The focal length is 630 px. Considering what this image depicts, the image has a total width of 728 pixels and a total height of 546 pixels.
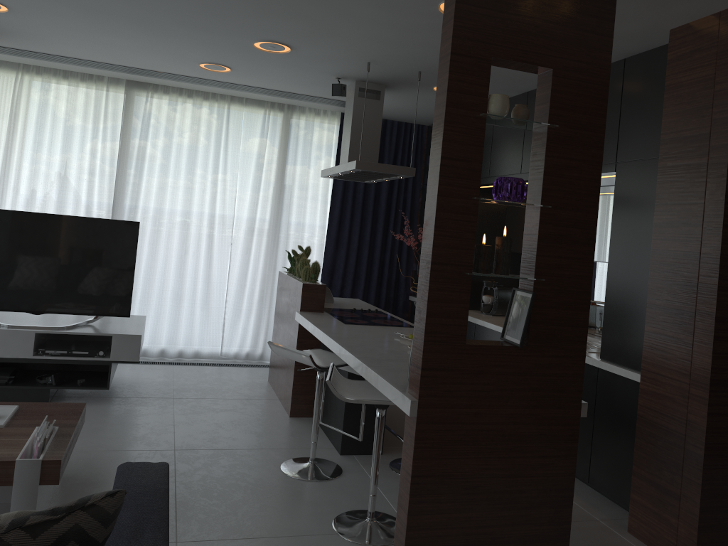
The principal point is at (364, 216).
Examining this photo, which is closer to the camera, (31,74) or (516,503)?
(516,503)

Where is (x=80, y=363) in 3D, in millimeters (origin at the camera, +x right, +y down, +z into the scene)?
(-1937, 1003, 4294)

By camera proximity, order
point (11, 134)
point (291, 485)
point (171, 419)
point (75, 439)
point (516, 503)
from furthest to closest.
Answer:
point (11, 134) → point (171, 419) → point (291, 485) → point (75, 439) → point (516, 503)

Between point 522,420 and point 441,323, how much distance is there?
53cm

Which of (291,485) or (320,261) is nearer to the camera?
(291,485)

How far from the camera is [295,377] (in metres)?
4.50

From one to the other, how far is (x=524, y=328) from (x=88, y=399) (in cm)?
339

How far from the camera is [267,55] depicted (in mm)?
4457

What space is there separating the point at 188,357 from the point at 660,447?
169 inches

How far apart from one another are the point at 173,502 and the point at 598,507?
87.9 inches

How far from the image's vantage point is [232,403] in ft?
15.4

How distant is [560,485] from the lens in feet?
8.36

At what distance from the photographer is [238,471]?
3438 millimetres

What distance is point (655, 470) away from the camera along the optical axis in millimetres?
3019

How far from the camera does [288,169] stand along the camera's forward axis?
6289 mm

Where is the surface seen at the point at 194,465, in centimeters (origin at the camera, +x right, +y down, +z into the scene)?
(-94, 137, 347)

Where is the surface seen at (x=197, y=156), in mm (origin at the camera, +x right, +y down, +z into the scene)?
(-1593, -585, 6028)

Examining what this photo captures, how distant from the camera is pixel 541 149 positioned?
2550 millimetres

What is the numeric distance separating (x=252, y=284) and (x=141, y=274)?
1.04 m

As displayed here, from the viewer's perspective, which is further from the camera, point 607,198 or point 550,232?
point 607,198

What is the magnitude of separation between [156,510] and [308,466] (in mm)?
1827

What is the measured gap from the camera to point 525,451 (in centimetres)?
250

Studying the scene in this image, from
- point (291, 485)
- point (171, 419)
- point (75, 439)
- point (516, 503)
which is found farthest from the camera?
point (171, 419)
